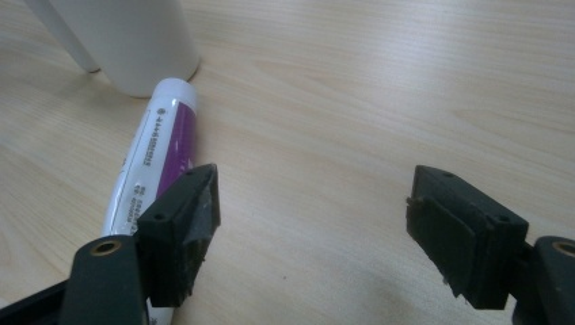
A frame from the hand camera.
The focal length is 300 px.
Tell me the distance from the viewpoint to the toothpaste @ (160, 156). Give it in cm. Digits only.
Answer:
14.8
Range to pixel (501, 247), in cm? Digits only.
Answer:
6.1
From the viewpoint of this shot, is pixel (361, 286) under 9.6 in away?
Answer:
Yes
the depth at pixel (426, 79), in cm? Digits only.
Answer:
19.8
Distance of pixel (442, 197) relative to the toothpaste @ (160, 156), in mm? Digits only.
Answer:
127
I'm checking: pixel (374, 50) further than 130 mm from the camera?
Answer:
Yes
